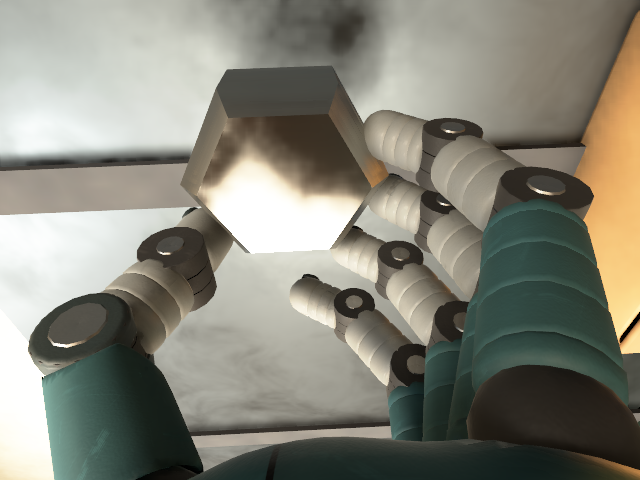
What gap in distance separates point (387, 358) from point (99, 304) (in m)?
0.09

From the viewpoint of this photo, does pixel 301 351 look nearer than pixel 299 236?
No

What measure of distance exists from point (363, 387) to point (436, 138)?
350 mm

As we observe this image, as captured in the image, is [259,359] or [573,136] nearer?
[573,136]

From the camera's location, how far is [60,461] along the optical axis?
7.1 cm

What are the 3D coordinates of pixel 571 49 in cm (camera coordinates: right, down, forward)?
(13.1, -9.9, 19.7)

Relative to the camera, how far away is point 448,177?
0.316ft

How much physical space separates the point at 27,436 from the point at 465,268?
2923mm

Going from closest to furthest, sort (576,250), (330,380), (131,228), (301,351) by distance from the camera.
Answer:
1. (576,250)
2. (131,228)
3. (301,351)
4. (330,380)

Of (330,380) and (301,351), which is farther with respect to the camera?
(330,380)

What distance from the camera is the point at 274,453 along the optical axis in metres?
0.04

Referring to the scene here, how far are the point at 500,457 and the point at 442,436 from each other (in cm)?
5.5

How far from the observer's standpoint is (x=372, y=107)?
212mm

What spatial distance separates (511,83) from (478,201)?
0.16 meters

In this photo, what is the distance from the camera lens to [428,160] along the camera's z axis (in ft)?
0.34

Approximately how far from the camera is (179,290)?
0.11 metres

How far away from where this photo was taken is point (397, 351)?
5.05 inches

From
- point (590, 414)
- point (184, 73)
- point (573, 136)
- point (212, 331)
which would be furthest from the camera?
point (212, 331)

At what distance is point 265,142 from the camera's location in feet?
0.36

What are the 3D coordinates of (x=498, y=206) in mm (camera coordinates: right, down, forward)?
(38, -7, 80)

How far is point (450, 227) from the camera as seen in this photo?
0.11m

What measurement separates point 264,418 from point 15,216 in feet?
1.04

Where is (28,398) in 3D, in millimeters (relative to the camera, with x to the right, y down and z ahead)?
(-1484, 807, 1927)
